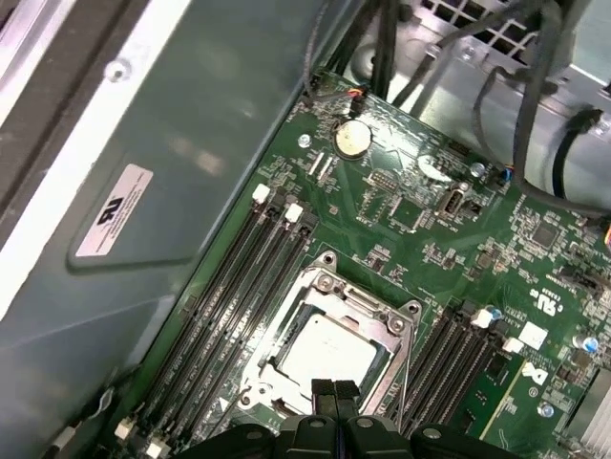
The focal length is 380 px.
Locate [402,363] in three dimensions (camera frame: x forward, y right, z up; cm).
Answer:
(21.2, 5.5, -7.2)

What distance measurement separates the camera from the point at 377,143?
21.9cm

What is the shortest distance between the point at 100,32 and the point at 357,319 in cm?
17.5

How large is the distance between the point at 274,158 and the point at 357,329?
10.8 cm

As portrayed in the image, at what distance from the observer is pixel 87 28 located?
2.80 inches

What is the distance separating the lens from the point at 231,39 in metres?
0.118

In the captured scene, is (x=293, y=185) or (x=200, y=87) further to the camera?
(x=293, y=185)

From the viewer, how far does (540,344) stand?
0.213m

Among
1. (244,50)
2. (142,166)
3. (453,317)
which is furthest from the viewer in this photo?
(453,317)

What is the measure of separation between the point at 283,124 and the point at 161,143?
118 millimetres

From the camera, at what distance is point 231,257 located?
21.5cm

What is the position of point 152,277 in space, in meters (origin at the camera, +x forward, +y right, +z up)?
(0.167, -0.067, -0.019)

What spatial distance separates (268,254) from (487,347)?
0.434 feet

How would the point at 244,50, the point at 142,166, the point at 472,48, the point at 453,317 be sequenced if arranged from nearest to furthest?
the point at 142,166 < the point at 244,50 < the point at 453,317 < the point at 472,48

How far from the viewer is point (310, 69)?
215 millimetres

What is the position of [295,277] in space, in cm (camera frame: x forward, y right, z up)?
(21.7, -0.5, -2.4)

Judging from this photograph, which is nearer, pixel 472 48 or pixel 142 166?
pixel 142 166

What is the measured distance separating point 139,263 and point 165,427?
0.381ft

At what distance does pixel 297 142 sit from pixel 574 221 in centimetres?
16.5

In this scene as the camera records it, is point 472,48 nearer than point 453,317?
No

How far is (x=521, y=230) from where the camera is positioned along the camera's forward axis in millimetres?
215

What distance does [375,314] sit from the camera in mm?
212

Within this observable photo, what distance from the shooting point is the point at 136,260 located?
143 millimetres
